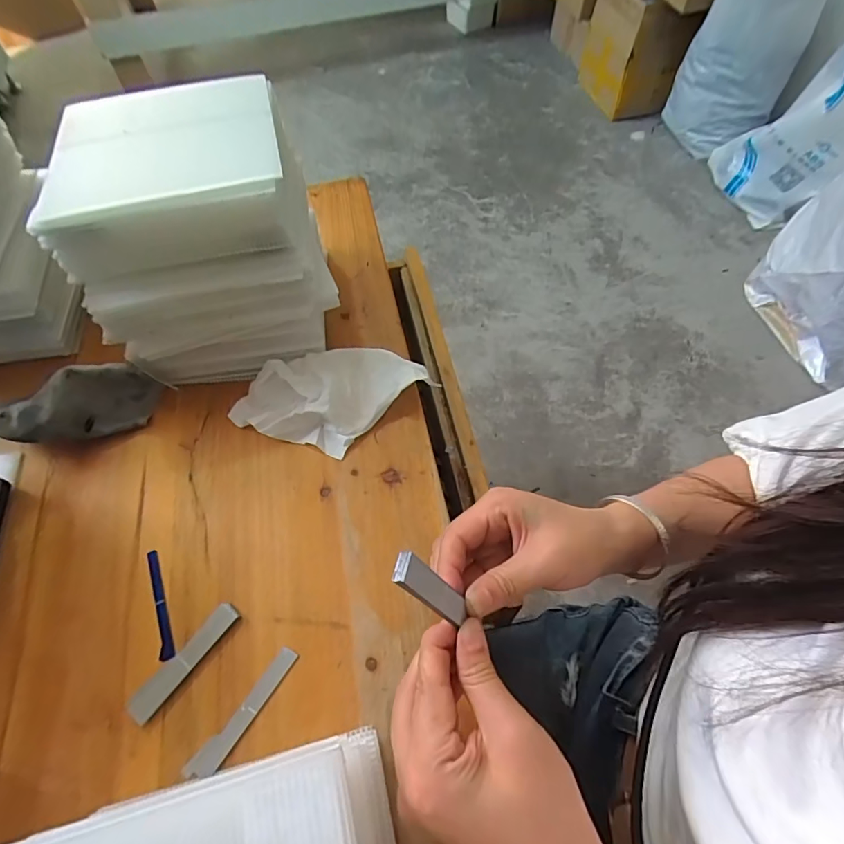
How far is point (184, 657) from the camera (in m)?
0.318
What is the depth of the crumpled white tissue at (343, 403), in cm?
41.6
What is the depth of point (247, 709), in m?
0.303
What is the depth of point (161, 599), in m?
0.347
